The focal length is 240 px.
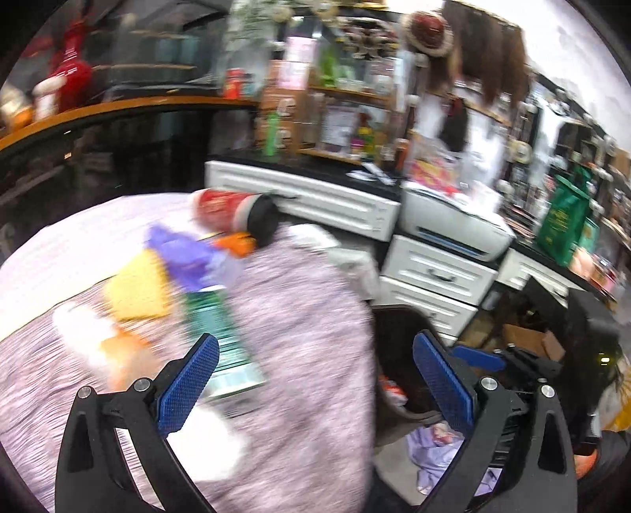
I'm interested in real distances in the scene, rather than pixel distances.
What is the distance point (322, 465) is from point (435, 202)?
28.55 inches

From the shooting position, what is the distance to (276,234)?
441 mm

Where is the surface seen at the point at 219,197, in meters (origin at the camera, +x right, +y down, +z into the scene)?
(-0.165, -0.114, 0.377)

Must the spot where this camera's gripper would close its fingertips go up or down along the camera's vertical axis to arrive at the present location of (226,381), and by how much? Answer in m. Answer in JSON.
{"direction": "down", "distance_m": 0.049}

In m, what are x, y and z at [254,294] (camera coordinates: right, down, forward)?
(-0.079, 0.039, 0.299)

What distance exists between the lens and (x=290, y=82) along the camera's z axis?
868 mm

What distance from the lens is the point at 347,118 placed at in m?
0.855

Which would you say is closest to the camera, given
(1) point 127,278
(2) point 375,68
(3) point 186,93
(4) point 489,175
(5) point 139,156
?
(1) point 127,278

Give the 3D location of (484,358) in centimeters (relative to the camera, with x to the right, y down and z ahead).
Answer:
(15.7, 8.7, 17.3)

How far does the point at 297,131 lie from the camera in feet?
3.211

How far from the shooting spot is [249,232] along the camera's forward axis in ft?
1.145

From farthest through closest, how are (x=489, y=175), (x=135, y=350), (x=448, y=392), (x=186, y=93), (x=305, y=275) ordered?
(x=489, y=175) > (x=186, y=93) > (x=305, y=275) > (x=135, y=350) > (x=448, y=392)

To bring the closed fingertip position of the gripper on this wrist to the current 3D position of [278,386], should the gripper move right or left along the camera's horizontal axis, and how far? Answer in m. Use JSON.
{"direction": "left", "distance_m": 0.035}

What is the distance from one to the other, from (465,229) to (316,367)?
0.686 metres

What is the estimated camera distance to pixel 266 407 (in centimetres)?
18.3

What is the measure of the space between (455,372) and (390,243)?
31.54 inches

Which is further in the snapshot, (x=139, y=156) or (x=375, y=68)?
(x=139, y=156)

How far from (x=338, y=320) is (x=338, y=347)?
0.126ft

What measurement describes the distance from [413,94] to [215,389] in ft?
3.775

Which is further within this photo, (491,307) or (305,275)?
(491,307)

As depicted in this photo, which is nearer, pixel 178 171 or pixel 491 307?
pixel 491 307

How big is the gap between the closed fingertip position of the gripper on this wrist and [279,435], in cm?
11.5

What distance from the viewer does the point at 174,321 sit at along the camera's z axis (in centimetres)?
23.7

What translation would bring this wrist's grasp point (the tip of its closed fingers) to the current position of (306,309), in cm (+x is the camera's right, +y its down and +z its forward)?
(-1.2, 2.0, 16.2)

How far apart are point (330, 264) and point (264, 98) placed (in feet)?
3.273

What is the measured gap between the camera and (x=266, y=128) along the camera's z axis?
3.314 feet

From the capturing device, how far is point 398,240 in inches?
31.84
